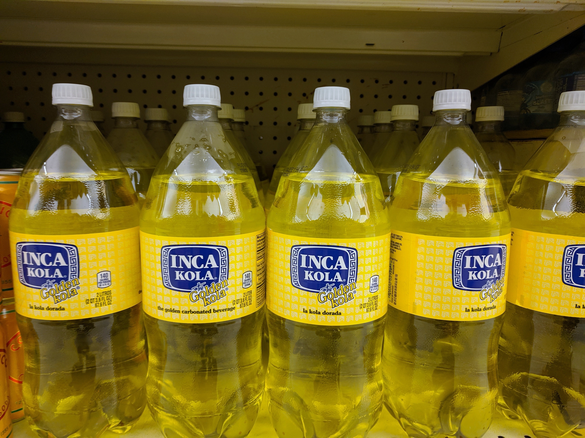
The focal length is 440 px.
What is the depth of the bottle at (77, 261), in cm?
40.2
